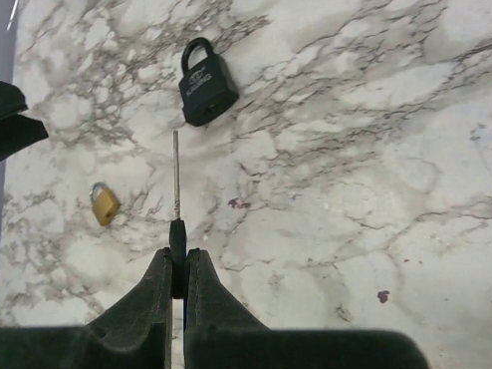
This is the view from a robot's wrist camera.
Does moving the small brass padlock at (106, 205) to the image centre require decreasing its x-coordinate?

no

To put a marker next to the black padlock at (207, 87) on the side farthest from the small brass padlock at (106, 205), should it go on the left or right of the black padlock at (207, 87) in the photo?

right

